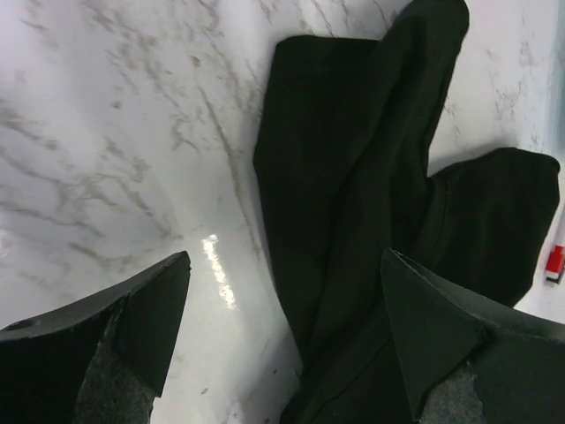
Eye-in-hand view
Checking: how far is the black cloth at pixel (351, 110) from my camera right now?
~17.0 centimetres

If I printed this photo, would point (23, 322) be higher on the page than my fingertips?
No

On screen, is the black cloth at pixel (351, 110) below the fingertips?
No

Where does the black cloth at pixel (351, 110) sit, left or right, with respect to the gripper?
Right

